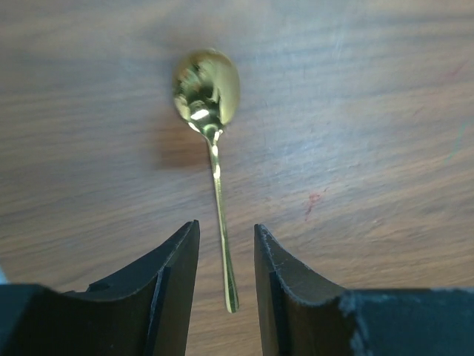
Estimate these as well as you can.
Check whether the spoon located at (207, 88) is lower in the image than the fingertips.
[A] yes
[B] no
B
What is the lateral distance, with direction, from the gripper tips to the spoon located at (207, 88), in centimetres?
left 1.0 centimetres
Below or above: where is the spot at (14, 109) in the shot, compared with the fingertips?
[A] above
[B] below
A
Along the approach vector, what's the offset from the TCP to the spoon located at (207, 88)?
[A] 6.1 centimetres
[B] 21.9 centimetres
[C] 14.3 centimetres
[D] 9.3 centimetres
A
